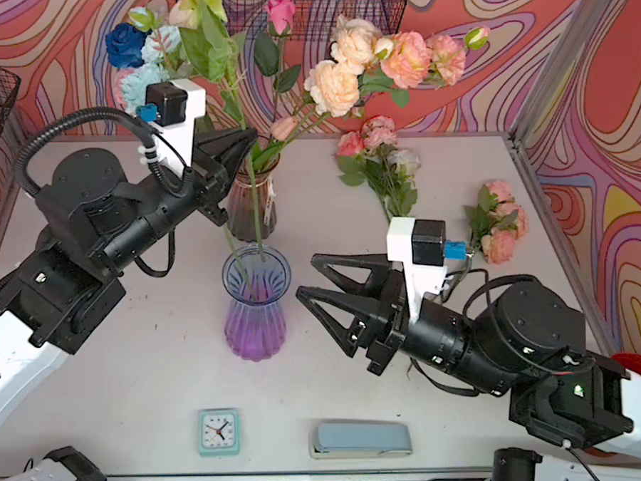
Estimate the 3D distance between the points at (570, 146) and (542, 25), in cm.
26.1
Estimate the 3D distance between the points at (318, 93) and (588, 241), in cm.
69.4
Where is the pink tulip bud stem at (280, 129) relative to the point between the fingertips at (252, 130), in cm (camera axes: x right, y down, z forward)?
4.7, -3.1, 26.7
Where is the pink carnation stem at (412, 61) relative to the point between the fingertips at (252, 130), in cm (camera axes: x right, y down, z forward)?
21.7, -10.9, 14.0
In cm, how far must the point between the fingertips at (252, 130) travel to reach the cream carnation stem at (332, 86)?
20.2
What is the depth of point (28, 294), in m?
0.444
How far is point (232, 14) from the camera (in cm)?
103.9
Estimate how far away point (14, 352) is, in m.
0.419
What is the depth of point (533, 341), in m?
0.398
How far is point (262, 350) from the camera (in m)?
0.876
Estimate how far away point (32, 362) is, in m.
0.422
